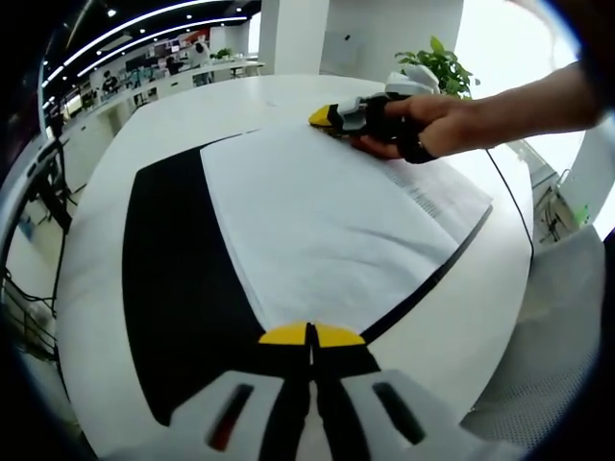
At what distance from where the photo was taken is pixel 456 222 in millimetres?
189

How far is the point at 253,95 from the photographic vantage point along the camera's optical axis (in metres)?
0.462

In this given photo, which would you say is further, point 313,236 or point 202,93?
point 202,93

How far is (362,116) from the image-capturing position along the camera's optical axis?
21.7 centimetres

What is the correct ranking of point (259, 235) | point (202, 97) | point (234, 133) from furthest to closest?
point (202, 97), point (234, 133), point (259, 235)

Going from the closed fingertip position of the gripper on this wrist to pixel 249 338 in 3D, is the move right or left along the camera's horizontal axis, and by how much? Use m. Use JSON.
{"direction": "left", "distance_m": 0.042}

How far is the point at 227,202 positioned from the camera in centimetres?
18.3

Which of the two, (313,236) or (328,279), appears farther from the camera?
(313,236)

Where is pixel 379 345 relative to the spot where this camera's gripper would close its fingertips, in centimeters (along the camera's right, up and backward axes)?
(4.3, -1.9, -0.1)

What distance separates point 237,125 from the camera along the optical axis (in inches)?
12.18

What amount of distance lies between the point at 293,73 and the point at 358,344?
3.036 meters

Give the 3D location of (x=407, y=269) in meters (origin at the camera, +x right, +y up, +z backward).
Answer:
(0.080, -0.031, -0.149)

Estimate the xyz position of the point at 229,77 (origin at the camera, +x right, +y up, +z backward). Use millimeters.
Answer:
(-1849, 3517, -3372)

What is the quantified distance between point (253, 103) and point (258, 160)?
0.296 metres

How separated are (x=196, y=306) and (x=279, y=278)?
2.54 inches

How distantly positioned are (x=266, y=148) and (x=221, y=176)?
76 millimetres

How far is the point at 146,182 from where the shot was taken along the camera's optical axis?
0.650 feet

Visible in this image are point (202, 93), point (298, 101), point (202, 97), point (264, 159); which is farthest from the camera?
point (202, 93)

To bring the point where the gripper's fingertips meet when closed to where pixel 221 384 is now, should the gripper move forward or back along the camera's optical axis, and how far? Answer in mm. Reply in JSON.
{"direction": "back", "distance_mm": 62}

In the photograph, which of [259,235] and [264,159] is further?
[264,159]

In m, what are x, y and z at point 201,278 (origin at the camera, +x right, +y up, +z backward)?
(-0.081, -0.035, -0.133)

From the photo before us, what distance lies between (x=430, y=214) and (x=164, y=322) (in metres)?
0.263

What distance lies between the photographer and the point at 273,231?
0.541ft

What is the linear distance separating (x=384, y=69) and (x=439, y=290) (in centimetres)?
302.0

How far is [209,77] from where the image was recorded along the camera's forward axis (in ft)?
9.640

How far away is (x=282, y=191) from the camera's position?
0.645 feet

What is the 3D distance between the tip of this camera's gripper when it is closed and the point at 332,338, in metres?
0.025
